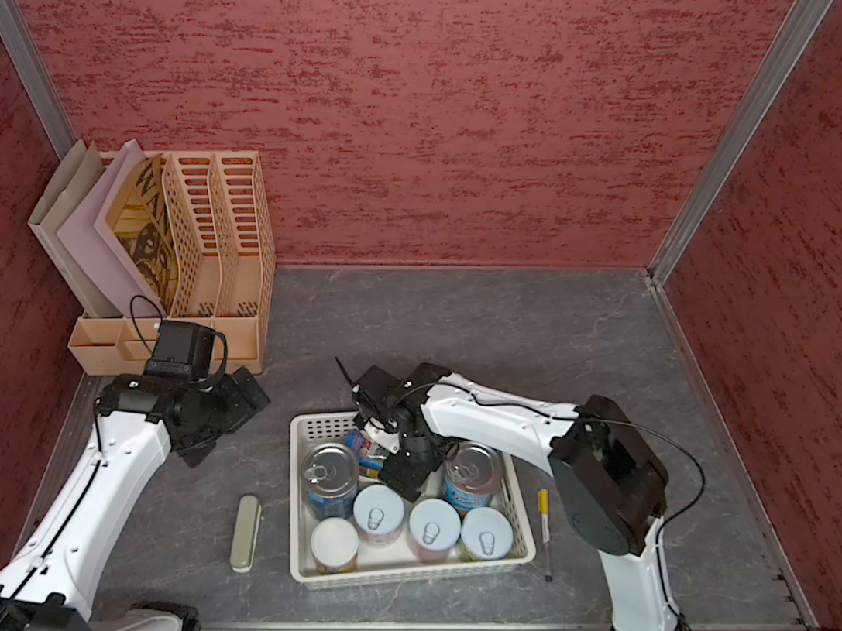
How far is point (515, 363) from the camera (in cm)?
108.6
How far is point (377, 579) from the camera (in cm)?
79.7
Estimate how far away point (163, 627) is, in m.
0.618
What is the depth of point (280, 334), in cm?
111.8
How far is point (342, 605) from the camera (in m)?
0.806
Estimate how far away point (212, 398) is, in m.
0.729
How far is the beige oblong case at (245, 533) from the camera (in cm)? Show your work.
Edge pixels: (245, 493), (245, 573)
Physical size ≈ 11.2 cm
Size in pixels = 573 − 493 = 80 px
Focal length ≈ 560 px
Depth = focal length × physical size ÷ size in pixels = 560 × 11.2 ÷ 80 = 78.4 cm
